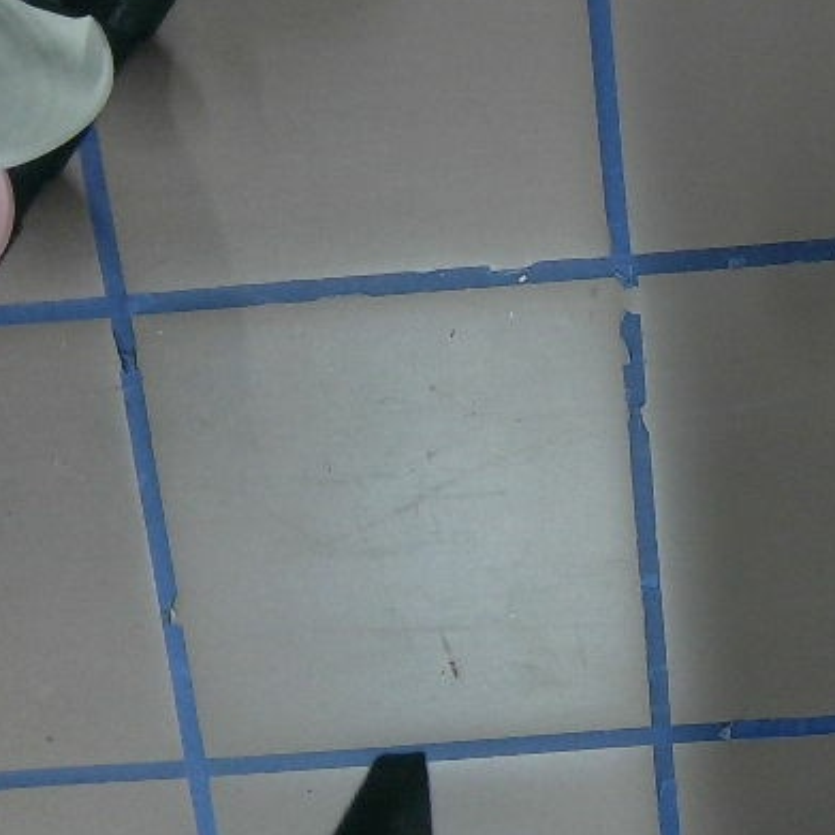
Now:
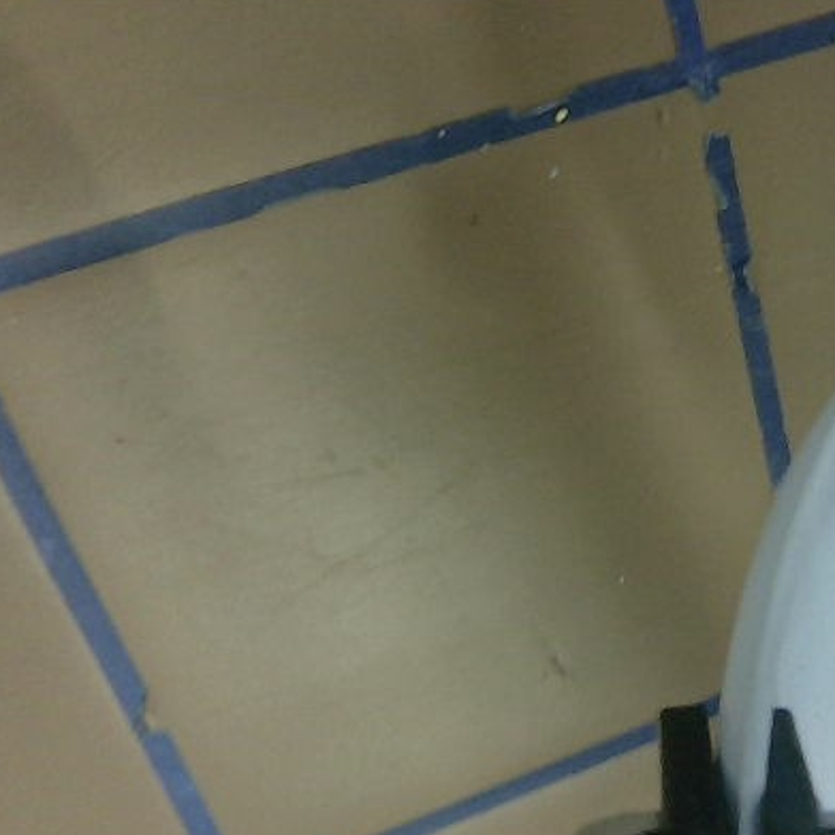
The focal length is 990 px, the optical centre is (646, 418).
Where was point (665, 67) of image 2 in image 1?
[601, 261]
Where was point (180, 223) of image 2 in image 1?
[270, 296]
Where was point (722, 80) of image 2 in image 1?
[640, 277]
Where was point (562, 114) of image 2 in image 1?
[524, 278]
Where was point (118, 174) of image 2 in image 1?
[243, 260]
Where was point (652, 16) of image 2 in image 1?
[598, 226]
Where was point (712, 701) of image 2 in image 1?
[563, 736]
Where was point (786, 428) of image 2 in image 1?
[657, 535]
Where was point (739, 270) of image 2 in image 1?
[636, 409]
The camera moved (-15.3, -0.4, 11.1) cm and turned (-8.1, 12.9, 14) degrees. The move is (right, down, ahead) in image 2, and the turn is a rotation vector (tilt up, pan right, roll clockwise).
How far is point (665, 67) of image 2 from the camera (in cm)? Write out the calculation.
In image 1: (601, 261)
Lens distortion: small
Corrected for the turn = (601, 261) rotated by (8.1, -12.9, -14) degrees = (310, 150)
Shift in x = 310 − 665 = -355 px
Pixels from centre = 310 − 646 = -336 px
Depth = (focal length × move right − pixels from centre × move ahead) / shift = (990 × (-15.3) − (-336) × 11.1) / (-355) = (-15147 − (-3729.6)) / (-355) = -11417.4 / (-355) = 32.2 cm
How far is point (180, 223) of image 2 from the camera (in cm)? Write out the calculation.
In image 1: (270, 296)
Lens distortion: small
Corrected for the turn = (270, 296) rotated by (8.1, -12.9, -14) degrees = (-66, 267)
Shift in x = -66 − 180 = -246 px
Pixels from centre = -66 − 646 = -712 px
Depth = (focal length × move right − pixels from centre × move ahead) / shift = (990 × (-15.3) − (-712) × 11.1) / (-246) = (-15147 − (-7903.2)) / (-246) = -7243.8 / (-246) = 29.4 cm
